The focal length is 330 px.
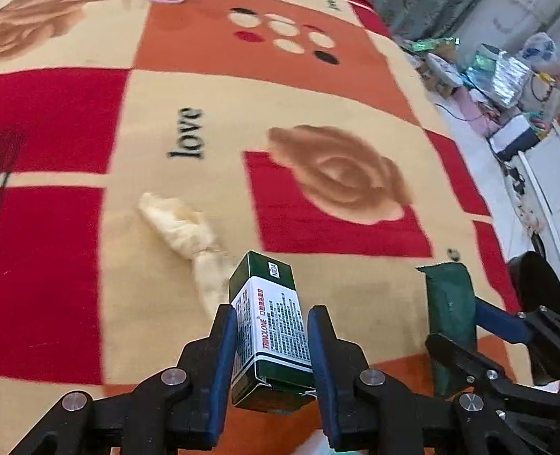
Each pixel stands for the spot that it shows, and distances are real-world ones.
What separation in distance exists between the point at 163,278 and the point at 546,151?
6.537 ft

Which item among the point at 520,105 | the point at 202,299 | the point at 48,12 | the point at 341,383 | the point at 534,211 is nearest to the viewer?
the point at 341,383

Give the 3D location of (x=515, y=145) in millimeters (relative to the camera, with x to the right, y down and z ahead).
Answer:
(1392, -495, 1551)

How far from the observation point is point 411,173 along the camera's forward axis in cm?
32.1

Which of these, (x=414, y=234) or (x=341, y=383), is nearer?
(x=341, y=383)

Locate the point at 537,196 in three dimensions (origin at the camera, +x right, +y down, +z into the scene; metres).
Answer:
(1.406, -0.179, 1.399)

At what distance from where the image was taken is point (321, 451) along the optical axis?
14.1 cm

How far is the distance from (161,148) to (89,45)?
16.4 cm

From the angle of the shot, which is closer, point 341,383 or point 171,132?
point 341,383

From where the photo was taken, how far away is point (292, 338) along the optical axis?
4.41 inches

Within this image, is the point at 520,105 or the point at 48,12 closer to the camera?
the point at 48,12

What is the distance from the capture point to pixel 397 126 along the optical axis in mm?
356

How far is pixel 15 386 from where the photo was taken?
0.390ft

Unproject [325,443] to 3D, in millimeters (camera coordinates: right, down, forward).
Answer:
(24, 112, 145)

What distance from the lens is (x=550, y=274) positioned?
39.9 cm

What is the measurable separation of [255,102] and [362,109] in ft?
0.43

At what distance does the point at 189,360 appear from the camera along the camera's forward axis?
0.09 meters

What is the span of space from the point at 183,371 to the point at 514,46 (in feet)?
8.49

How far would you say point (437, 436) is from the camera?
0.06 m

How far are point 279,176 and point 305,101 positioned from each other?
10.8 cm

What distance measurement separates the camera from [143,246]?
0.19 metres

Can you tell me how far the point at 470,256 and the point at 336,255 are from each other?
166 millimetres

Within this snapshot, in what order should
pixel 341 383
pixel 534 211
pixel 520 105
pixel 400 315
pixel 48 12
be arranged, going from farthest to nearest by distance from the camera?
pixel 520 105 → pixel 534 211 → pixel 48 12 → pixel 400 315 → pixel 341 383
